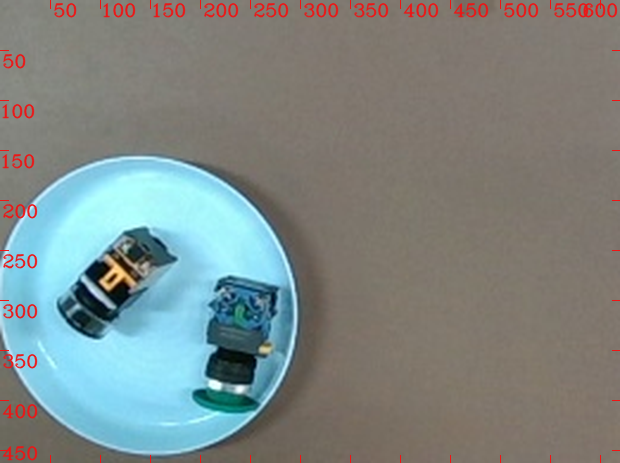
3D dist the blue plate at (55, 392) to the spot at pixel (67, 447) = 3.9cm.
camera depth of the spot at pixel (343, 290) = 57.5cm.
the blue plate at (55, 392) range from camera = 60.9cm.
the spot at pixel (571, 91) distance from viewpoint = 53.6cm.
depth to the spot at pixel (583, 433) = 55.3cm.
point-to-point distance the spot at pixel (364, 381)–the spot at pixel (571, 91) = 21.9cm.
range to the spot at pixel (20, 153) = 60.6cm.
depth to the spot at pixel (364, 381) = 57.8cm.
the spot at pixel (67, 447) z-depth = 62.0cm.
